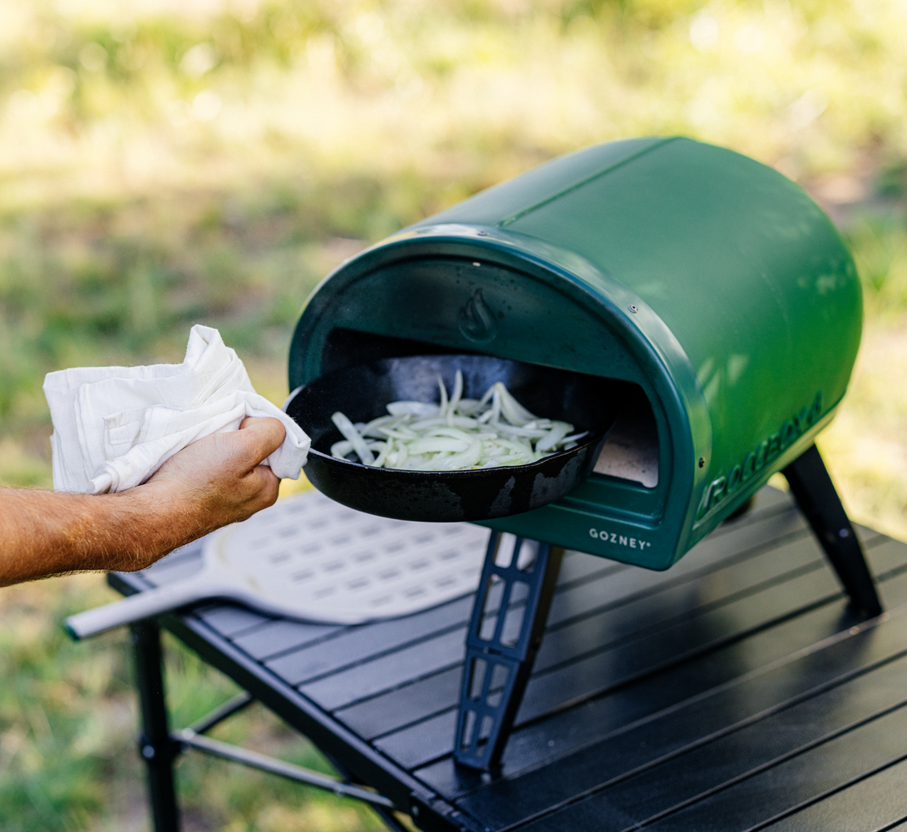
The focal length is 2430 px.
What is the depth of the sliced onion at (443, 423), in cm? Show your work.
Edges: (330, 451), (587, 433)
True size ≈ 21.7 cm
Apparent size = √((587 - 330)² + (451 - 433)²) = 258 px
Depth = focal length × true size / apparent size = 2430 × 21.7 / 258 = 204.4 cm
